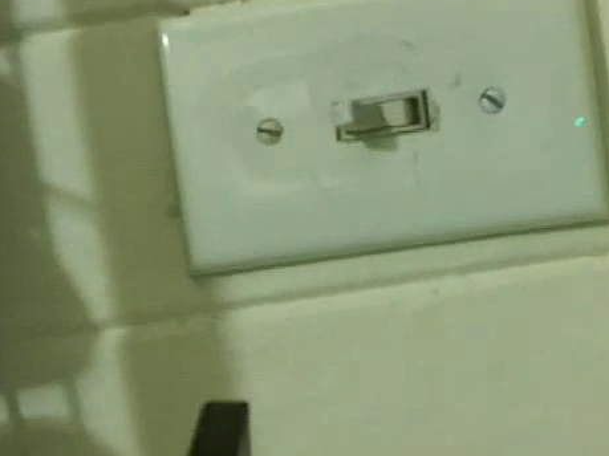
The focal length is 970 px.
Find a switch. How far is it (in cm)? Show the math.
Pixel: (263, 198)
Opposite edges: (173, 152), (606, 82)
Size in the image = sqrt((606 - 173)^2 + (152 - 82)^2) = 439 px
Real size ≈ 11.9 cm
Distance from the camera = focal length * real size / size in the image = 970 * 11.9 / 439 = 26.3 cm
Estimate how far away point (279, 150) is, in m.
0.27
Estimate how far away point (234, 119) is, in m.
0.27
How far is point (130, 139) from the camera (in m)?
0.27
